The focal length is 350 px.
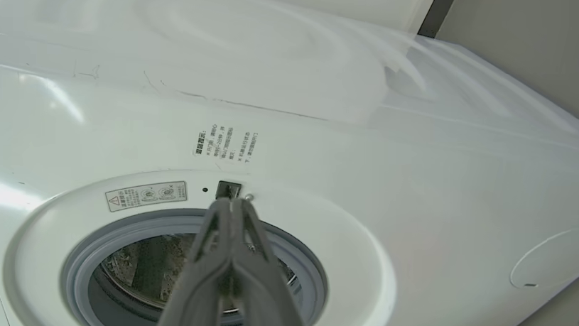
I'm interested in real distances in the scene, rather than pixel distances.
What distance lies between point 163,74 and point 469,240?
355 millimetres

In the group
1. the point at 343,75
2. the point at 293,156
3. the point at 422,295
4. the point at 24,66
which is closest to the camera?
the point at 24,66

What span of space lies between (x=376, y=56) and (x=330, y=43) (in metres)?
0.068

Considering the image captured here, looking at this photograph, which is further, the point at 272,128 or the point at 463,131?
the point at 463,131

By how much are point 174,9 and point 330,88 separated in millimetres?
252

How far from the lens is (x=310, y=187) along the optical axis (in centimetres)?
32.7

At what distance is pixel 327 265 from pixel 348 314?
0.120 meters

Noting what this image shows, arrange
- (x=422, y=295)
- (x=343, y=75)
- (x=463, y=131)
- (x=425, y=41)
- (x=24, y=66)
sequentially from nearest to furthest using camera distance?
(x=24, y=66)
(x=463, y=131)
(x=343, y=75)
(x=422, y=295)
(x=425, y=41)

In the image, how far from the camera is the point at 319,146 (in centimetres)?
30.3

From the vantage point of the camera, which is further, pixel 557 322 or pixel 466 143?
pixel 557 322

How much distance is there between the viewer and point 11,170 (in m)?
0.268

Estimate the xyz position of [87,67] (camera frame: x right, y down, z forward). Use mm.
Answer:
(-153, -74, 250)

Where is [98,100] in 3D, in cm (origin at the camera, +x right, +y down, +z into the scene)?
(-14.3, -4.8, 24.8)

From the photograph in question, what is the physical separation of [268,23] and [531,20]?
0.458 meters

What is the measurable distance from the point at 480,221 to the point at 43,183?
0.427 meters

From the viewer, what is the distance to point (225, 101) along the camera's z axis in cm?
27.1

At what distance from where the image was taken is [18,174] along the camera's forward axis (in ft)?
0.890

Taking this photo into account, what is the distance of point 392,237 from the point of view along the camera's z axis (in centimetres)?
38.2

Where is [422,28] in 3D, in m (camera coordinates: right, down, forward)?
(0.301, -0.309, 0.896)

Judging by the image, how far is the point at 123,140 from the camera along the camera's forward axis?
26.9 cm

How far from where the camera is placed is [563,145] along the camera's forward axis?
42.2cm

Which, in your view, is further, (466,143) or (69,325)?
(69,325)

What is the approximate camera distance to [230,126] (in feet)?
0.916
